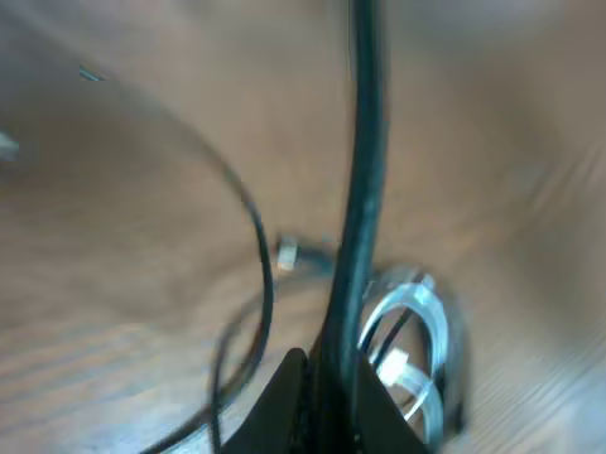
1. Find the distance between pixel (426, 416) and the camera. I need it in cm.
29.7 cm.
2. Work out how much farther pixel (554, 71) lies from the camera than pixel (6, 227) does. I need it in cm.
28.7 cm.
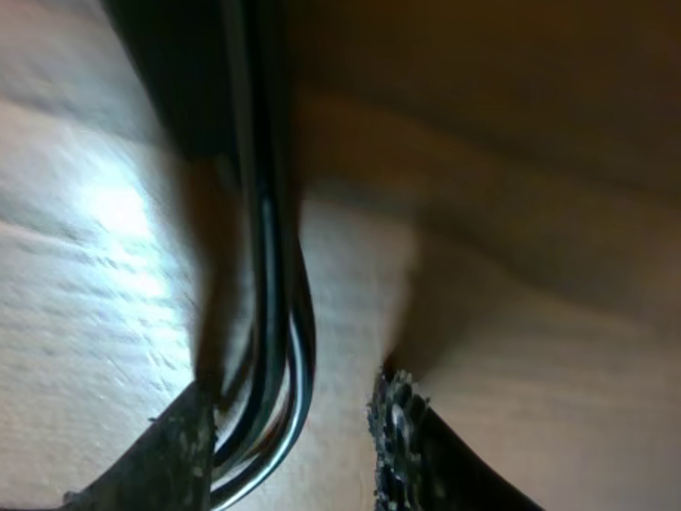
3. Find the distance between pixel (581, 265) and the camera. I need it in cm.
8.3 cm.
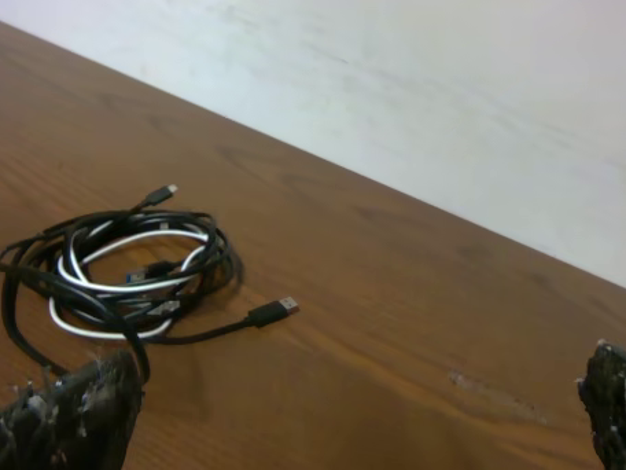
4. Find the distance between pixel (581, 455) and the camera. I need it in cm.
31.0 cm.
